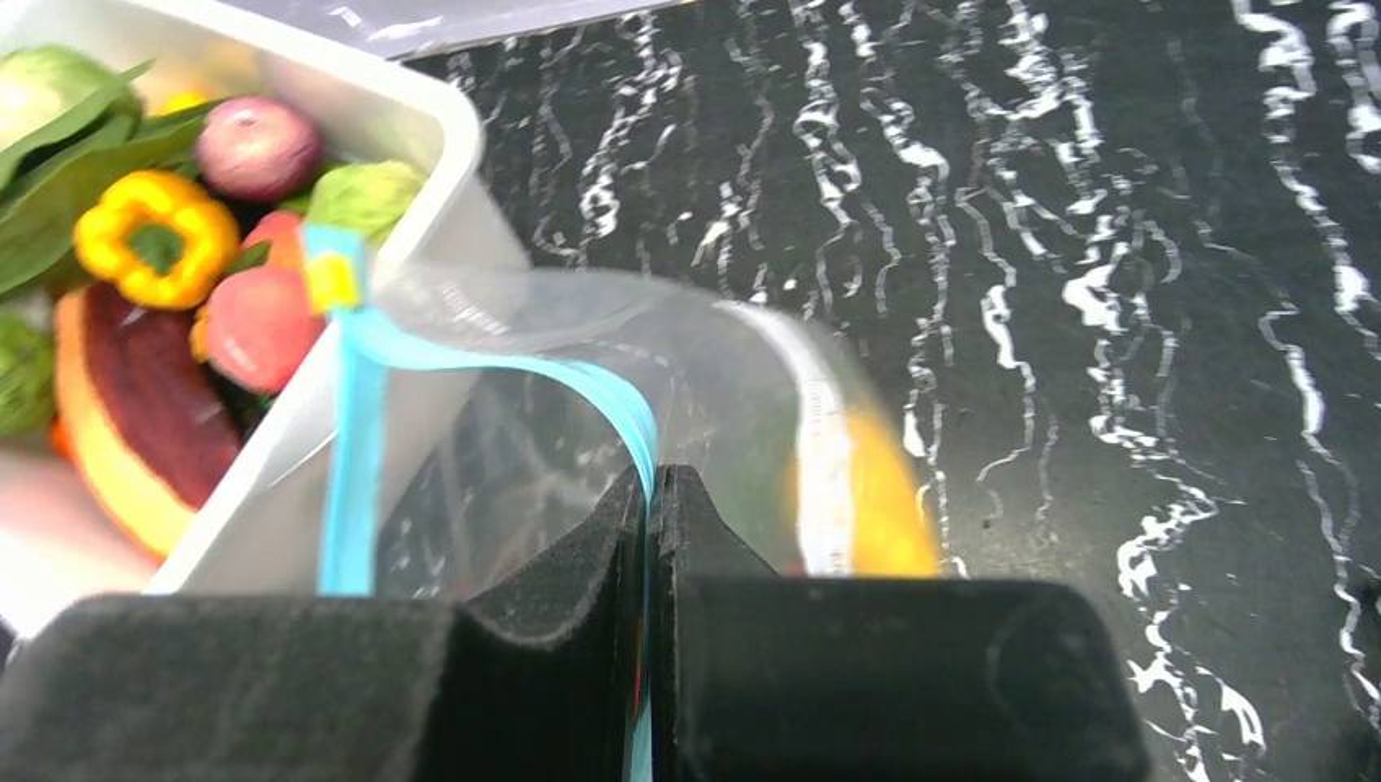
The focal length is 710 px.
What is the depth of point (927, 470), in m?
0.389
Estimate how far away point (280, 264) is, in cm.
43.8
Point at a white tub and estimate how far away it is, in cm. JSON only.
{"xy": [390, 114], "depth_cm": 39.7}
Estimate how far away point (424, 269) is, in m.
0.361
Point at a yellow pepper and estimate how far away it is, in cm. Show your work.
Position in the image: (155, 196)
Opposite edges: (120, 290), (196, 184)
Size in pixels = √((196 − 120)² + (290 − 184)²) = 130 px
Actual size ≈ 7.5 cm
Distance = focal length × actual size / size in pixels = 710 × 7.5 / 130 = 41.0 cm
